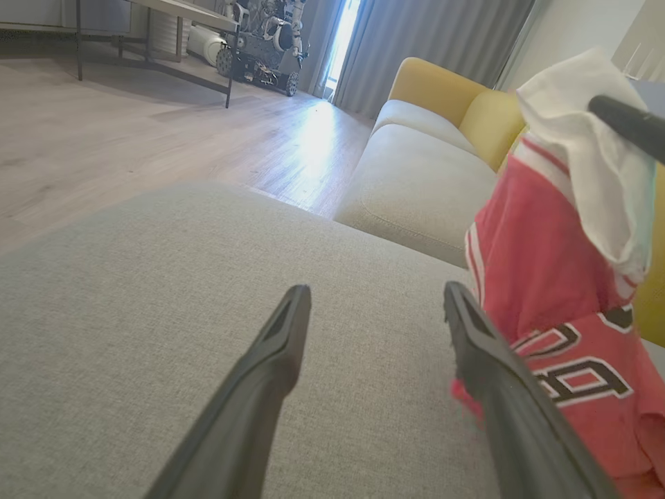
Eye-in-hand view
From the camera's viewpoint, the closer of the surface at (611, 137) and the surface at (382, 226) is the surface at (611, 137).
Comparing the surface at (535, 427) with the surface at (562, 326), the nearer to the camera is the surface at (535, 427).
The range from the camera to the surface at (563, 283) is 18.6 centimetres.
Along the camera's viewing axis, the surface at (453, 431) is 22.9 centimetres out.
